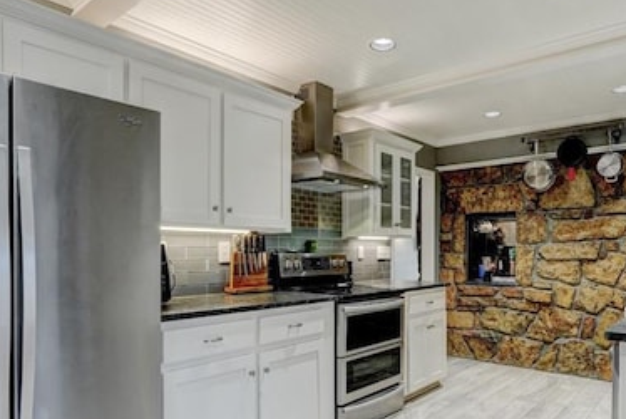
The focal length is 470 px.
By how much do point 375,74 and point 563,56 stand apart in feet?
4.32

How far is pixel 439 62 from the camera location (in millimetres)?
3405

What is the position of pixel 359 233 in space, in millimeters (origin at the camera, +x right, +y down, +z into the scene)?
(425, 234, 4158)

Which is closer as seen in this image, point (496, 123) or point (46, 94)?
point (46, 94)

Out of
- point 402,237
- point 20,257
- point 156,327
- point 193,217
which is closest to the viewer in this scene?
point 20,257

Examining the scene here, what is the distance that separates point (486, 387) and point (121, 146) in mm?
3573

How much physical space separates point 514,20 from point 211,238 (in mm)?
2298

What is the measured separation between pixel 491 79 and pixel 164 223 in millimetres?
2441

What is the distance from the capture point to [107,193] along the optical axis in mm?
1877

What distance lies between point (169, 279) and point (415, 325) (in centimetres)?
201

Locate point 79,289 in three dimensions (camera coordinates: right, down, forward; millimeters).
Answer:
(-850, 301, 1754)

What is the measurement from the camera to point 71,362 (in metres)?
1.70

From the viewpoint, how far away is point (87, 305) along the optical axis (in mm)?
1768

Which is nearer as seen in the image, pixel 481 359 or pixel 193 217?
pixel 193 217

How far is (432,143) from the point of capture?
5.46 metres

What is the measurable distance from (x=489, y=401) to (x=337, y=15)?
3.07 metres

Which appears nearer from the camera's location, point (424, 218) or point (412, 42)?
point (412, 42)

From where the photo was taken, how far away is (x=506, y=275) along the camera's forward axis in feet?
16.4

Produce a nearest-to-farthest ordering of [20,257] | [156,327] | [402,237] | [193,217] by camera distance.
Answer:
[20,257]
[156,327]
[193,217]
[402,237]

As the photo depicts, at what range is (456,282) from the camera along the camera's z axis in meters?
5.21

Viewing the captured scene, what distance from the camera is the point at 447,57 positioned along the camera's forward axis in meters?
3.32

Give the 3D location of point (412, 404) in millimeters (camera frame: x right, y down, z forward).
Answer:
(805, 1573, 3555)

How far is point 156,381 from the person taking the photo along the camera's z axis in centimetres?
194
